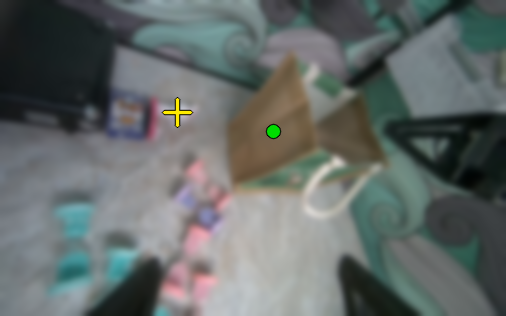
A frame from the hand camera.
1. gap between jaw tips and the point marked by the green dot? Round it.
Roughly 26 cm
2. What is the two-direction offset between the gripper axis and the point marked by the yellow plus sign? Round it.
15 cm to the left, 0 cm up
